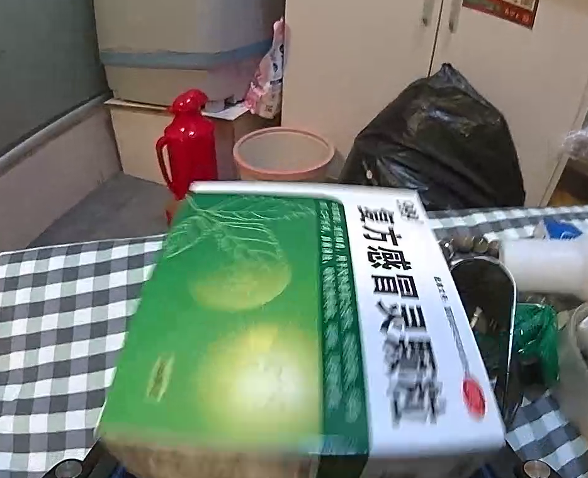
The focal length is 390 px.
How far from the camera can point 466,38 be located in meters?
0.66

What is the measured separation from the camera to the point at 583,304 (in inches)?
6.94

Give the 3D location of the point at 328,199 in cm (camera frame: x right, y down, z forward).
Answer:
(1.0, -1.1, 11.1)

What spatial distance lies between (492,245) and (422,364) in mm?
205

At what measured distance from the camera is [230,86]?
0.93 metres

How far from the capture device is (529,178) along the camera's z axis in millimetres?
768

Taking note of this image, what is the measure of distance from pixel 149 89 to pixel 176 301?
105.4cm

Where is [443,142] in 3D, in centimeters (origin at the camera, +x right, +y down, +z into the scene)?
(28.5, -19.4, 69.9)

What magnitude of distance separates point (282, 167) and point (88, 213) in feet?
2.04

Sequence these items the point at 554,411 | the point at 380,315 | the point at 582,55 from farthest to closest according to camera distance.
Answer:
1. the point at 582,55
2. the point at 554,411
3. the point at 380,315

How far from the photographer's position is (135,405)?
0.06 m

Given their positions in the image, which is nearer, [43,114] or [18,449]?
[18,449]

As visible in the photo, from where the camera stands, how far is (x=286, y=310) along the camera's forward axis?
7.6 centimetres

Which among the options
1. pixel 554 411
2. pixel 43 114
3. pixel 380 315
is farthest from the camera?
pixel 43 114

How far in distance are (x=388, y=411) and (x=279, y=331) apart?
0.03 metres

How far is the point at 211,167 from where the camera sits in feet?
3.03

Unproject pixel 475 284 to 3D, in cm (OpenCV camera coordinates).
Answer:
(6.7, 1.5, 13.2)

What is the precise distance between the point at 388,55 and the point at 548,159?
418 millimetres

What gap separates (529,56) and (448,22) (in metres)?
0.18

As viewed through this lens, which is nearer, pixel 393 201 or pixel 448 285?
pixel 448 285

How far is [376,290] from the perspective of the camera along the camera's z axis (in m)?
0.08

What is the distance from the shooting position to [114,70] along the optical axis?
0.98 m

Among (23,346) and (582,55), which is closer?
(23,346)
